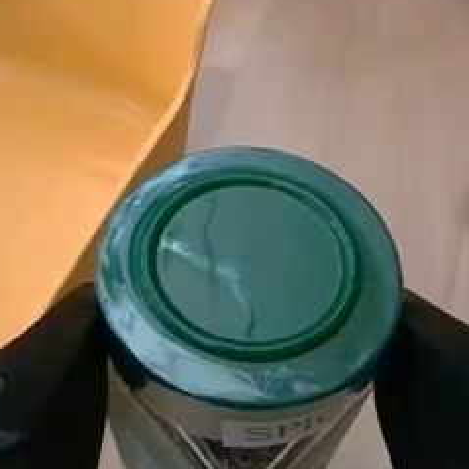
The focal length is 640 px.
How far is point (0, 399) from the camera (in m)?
0.066
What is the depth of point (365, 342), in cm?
8.9
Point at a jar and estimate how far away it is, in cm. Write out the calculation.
Pixel: (250, 269)
Endpoints: (113, 360), (388, 336)
Span in the image = √((388 - 113)² + (360 - 336)²) = 276 px
True span ≈ 4.0 cm
Distance = focal length × true span / span in the image = 640 × 4.0 / 276 = 9.3 cm
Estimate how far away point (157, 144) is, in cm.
18.4
